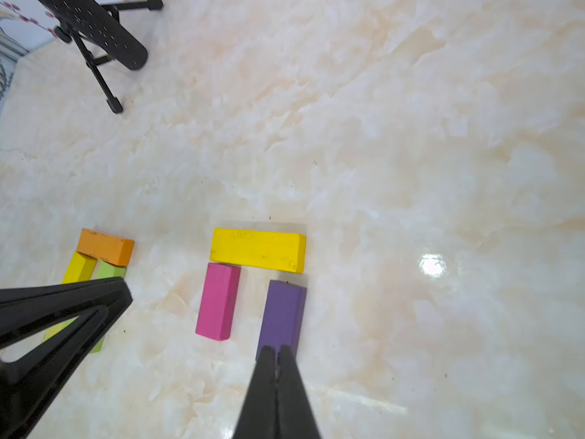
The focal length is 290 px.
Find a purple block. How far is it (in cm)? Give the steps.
Pixel: (286, 295)
Endpoints: (262, 318), (300, 325)
Size in the image = sqrt((300 - 262)**2 + (325 - 318)**2) = 39 px
Physical size ~ 3.1 cm
Distance from the camera = focal length * physical size / size in the image = 290 * 3.1 / 39 = 23.1 cm
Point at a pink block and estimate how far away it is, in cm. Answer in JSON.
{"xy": [218, 302], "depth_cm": 25.4}
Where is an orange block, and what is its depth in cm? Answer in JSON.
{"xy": [102, 246], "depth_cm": 34.4}
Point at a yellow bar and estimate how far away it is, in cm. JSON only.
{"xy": [266, 249], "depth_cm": 24.6}
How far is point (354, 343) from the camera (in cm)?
21.4
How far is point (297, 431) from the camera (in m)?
0.06
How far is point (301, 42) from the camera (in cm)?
30.7
